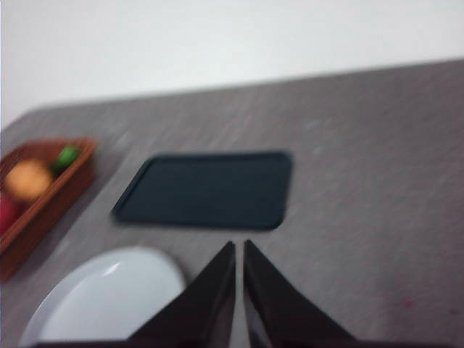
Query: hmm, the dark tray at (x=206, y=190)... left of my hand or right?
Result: left
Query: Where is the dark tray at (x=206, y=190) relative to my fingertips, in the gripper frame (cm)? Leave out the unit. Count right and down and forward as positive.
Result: (-4.8, 13.4, 35.4)
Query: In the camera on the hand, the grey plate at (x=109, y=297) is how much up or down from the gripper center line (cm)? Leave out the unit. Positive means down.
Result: 20.9
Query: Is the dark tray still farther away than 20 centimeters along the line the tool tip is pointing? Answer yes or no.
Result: Yes.
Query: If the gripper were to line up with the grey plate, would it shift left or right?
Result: left
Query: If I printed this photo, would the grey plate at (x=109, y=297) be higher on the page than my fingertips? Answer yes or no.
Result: No.
